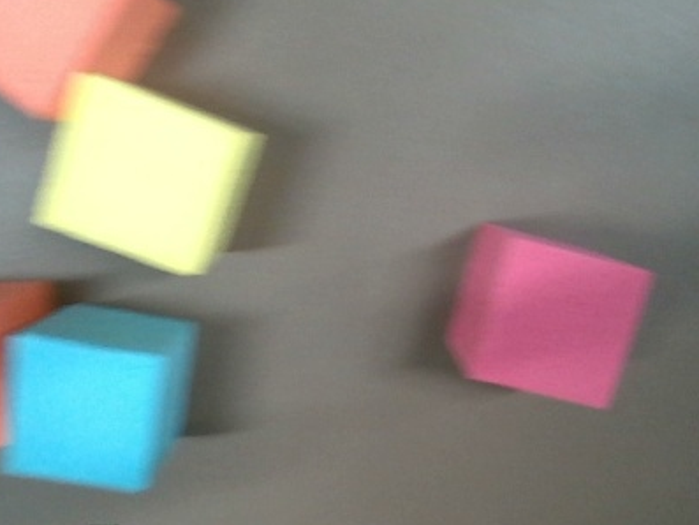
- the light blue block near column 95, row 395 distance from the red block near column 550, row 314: 19 centimetres
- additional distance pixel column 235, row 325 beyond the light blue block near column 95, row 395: 6 centimetres
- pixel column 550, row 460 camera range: 34 centimetres
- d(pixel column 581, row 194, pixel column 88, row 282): 24 centimetres
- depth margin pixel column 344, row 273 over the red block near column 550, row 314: 6 centimetres
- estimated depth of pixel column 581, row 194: 32 centimetres
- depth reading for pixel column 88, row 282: 33 centimetres
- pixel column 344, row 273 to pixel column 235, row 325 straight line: 6 centimetres
